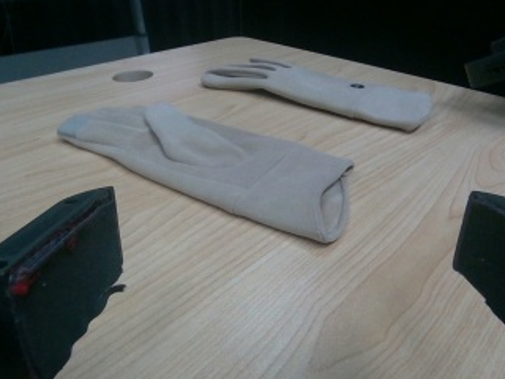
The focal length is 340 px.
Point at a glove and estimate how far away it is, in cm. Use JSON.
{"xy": [384, 106], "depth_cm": 32.3}
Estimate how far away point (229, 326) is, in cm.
14.5
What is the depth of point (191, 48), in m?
0.55
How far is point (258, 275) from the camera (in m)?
0.17
